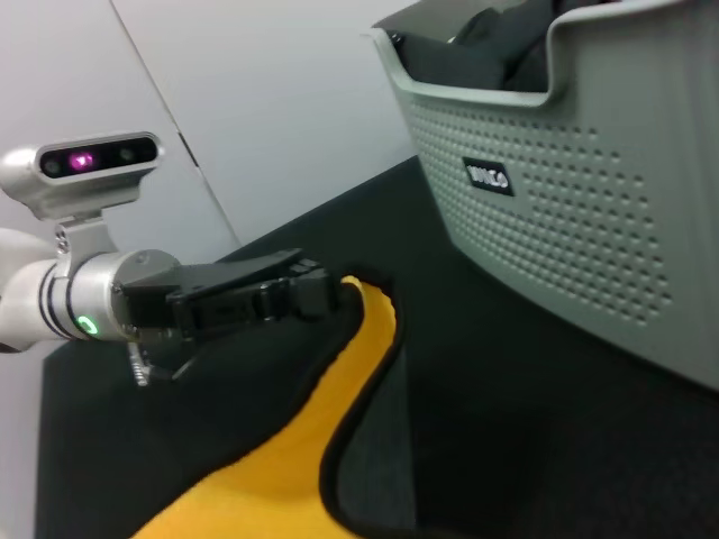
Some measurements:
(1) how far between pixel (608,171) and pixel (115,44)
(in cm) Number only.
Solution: 57.4
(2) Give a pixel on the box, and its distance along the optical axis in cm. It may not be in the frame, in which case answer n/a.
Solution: (562,191), 34.9 cm
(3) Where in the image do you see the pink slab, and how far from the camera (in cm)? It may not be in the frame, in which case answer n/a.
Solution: n/a
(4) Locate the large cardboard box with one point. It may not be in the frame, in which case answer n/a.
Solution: n/a
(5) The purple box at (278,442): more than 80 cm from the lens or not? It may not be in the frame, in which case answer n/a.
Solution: n/a
